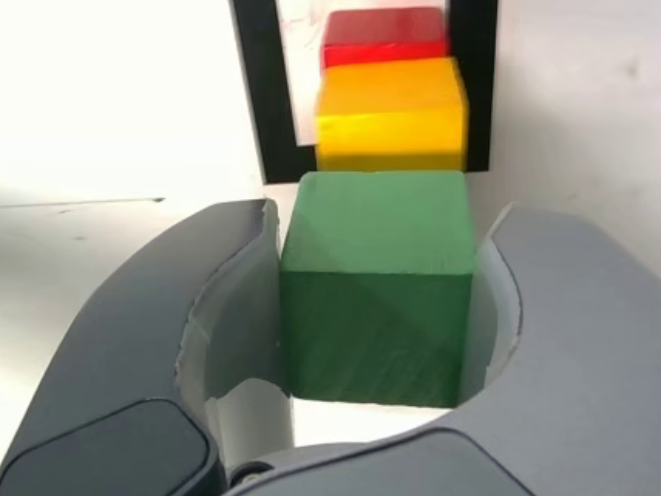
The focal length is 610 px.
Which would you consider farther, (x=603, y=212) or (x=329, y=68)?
(x=603, y=212)

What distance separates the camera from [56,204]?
0.948 ft

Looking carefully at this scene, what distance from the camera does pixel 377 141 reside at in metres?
0.168

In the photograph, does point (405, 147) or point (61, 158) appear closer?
point (405, 147)

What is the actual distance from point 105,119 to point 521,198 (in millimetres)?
185

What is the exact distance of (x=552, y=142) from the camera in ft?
0.829

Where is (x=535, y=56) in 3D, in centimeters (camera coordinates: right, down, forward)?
(7.6, -7.1, 23.3)

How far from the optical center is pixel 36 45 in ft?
0.793

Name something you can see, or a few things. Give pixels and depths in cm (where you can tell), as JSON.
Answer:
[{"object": "green cube", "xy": [380, 277]}, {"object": "yellow cube", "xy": [393, 115], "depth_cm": 16.5}]

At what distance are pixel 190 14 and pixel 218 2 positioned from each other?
0.012m

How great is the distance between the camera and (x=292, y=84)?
245 mm

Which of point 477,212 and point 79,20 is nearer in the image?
point 79,20

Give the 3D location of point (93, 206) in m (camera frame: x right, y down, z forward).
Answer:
(-0.116, -0.021, 0.287)

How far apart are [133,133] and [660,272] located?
246 mm

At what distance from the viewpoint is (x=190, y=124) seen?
258 millimetres

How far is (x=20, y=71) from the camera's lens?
0.817 feet

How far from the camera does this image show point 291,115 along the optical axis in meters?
0.253

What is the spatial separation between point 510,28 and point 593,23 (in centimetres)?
2.8
